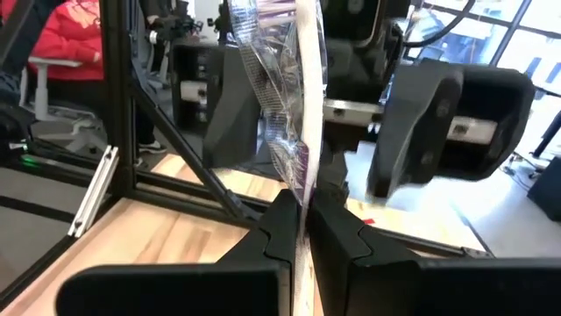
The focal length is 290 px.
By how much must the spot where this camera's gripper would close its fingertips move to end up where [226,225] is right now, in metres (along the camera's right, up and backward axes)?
(-0.107, -0.110, -0.416)

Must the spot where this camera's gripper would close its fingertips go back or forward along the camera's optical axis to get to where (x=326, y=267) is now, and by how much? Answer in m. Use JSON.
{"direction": "back", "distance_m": 0.031}

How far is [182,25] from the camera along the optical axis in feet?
4.954

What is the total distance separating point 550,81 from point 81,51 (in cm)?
517.7

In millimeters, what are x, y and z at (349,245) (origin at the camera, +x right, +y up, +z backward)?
(16, -21, -65)

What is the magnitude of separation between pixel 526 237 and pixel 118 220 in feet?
9.029

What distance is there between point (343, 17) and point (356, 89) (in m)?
0.041

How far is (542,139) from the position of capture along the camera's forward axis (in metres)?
3.660

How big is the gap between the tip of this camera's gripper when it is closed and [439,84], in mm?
81

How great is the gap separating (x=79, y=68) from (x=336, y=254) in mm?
1983

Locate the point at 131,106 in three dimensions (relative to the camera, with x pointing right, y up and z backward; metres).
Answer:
(-0.237, 0.078, -0.453)

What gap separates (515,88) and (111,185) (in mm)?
565

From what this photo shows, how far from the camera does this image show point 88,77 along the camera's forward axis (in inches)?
63.85

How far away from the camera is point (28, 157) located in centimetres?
54.9

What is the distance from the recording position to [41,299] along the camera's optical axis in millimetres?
347

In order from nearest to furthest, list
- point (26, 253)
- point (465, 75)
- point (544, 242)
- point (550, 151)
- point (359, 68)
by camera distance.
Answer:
point (465, 75), point (359, 68), point (26, 253), point (544, 242), point (550, 151)

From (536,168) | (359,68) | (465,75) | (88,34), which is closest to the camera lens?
(465,75)

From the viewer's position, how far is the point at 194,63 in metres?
0.173

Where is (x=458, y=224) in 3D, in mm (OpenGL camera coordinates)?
(432, -166, -677)

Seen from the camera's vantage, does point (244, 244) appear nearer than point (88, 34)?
Yes

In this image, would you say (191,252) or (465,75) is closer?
(465,75)

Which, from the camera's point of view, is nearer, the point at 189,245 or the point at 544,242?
the point at 189,245

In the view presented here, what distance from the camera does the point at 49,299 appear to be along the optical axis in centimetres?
34.9

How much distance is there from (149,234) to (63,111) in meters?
1.859

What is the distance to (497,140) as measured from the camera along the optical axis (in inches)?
6.00

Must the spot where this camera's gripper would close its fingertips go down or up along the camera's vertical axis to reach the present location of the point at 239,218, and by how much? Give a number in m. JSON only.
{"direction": "down", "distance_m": 0.096}

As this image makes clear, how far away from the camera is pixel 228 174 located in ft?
2.160
